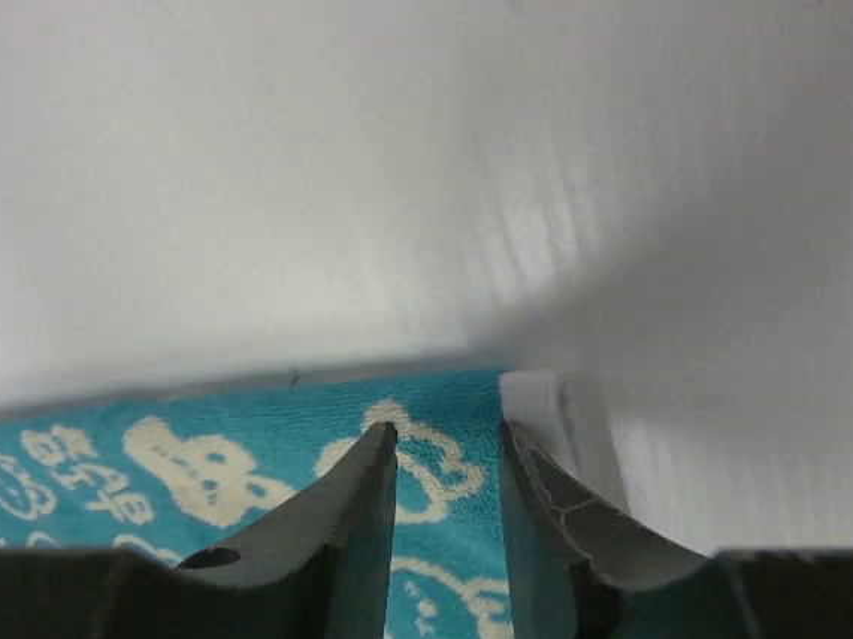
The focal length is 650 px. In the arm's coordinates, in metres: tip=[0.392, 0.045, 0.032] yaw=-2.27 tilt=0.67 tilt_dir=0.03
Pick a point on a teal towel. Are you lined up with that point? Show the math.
Teal towel: at (141, 477)
Where the gripper would land if lowered vertically: (469, 410)
Gap right in the image ≈ -0.141 m
Gap up in the image ≈ -0.065 m
Image right, in the arm's axes = (cos(yaw), sin(yaw)) = (cos(-2.27), sin(-2.27)) = (-0.644, -0.765)
Image up, in the arm's axes = (-sin(yaw), cos(yaw)) = (0.765, -0.644)
Move = gap right · image right + gap up · image up = -0.141 · (-0.644, -0.765) + (-0.065) · (0.765, -0.644) = (0.041, 0.150) m
New position = tip + move = (0.392, 0.045) + (0.041, 0.150) = (0.433, 0.195) m
Distance to move = √(0.041² + 0.150²) = 0.156 m
Lined up (within 0.02 m)? 0.156 ≥ 0.02, so no
